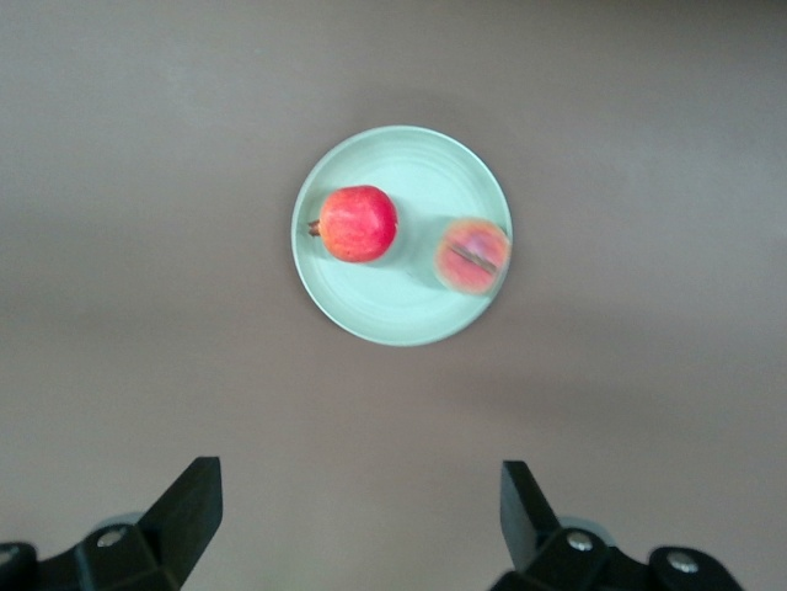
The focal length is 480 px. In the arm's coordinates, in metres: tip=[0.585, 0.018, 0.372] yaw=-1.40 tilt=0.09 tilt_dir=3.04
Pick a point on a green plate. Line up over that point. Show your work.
Green plate: at (407, 296)
Where the gripper would land: (391, 284)
Offset right in the picture ≈ 0.018 m
Offset up in the picture ≈ -0.012 m
Picture right, in the arm's axes = (cos(yaw), sin(yaw)) = (cos(-1.40), sin(-1.40)) = (0.170, -0.985)
Picture up, in the arm's axes = (-sin(yaw), cos(yaw)) = (0.985, 0.170)
Move = offset right * picture right + offset up * picture up = 0.018 * (0.170, -0.985) + (-0.012) * (0.985, 0.170) = (-0.009, -0.020) m
Goal = tip + move = (0.585, 0.018) + (-0.009, -0.020) = (0.576, -0.002) m
Distance to move = sqrt((-0.009)^2 + (-0.020)^2) = 0.022 m
Lined up before moving (within 0.02 m)? 0.022 >= 0.02, so no
